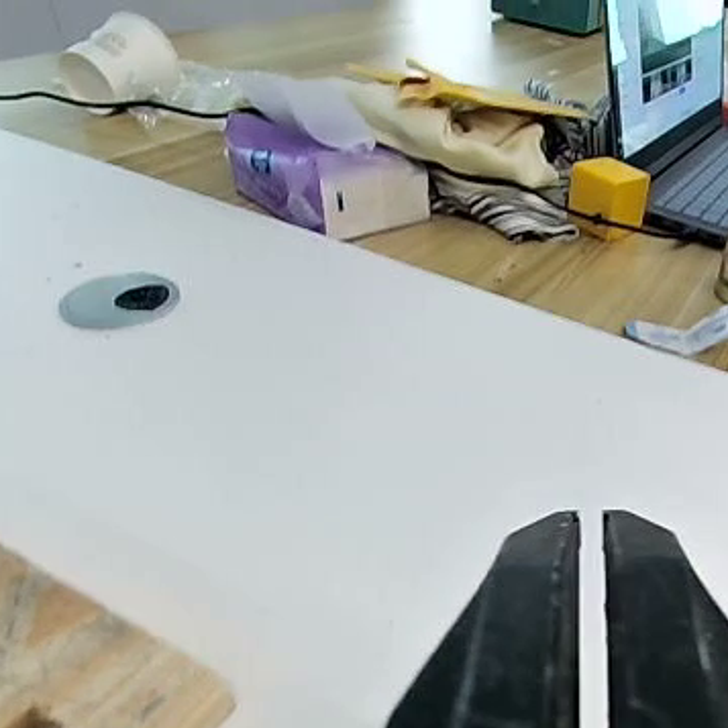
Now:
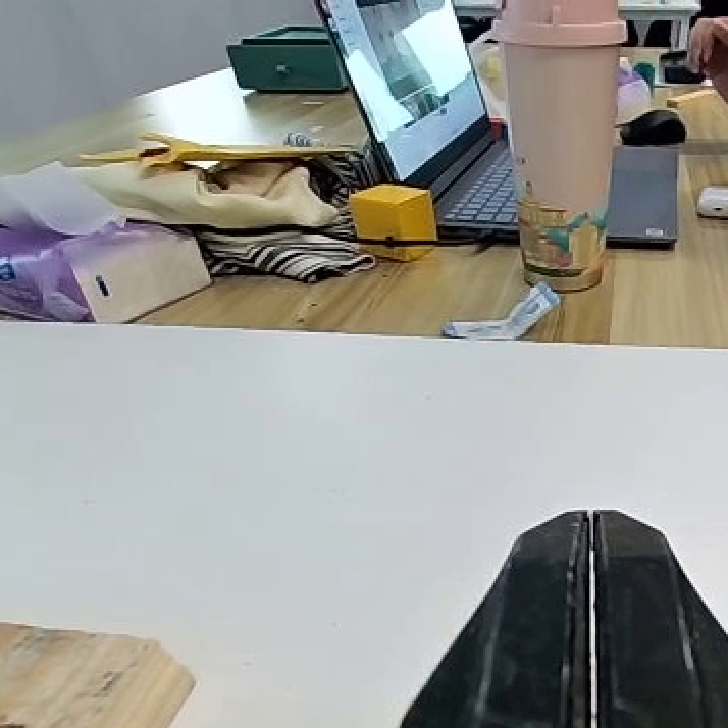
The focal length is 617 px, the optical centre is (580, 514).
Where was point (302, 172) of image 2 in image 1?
[538, 129]
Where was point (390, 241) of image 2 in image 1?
[598, 218]
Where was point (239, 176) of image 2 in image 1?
[480, 121]
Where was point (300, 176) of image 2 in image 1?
[535, 133]
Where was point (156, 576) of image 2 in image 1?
[330, 501]
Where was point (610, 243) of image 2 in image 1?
out of view
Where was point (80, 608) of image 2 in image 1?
[266, 513]
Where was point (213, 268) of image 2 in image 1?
[434, 204]
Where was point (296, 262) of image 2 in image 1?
[508, 218]
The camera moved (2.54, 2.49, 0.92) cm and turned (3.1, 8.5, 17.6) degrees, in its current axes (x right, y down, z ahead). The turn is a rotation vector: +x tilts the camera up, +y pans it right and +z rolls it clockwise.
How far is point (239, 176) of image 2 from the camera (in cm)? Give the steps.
In image 1: (480, 121)
Lens distortion: small
Corrected for the turn = (480, 121) rotated by (-3.1, -8.5, -17.6) degrees = (276, 211)
Disparity in x = 276 - 239 = 37 px
Pixels from centre = 276 - 580 = -304 px
Depth = (focal length * move right - pixels from centre * move ahead) / disparity = (617 * 2.54 - (-304) * 0.92) / 37 = (1567.18 - (-279.68)) / 37 = 1846.86 / 37 = 49.9 cm
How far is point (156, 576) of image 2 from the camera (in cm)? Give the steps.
In image 1: (330, 501)
Lens distortion: small
Corrected for the turn = (330, 501) rotated by (-3.1, -8.5, -17.6) degrees = (230, 631)
Disparity in x = 230 - 156 = 74 px
Pixels from centre = 230 - 580 = -350 px
Depth = (focal length * move right - pixels from centre * move ahead) / disparity = (617 * 2.54 - (-350) * 0.92) / 74 = (1567.18 - (-322)) / 74 = 1889.18 / 74 = 25.5 cm
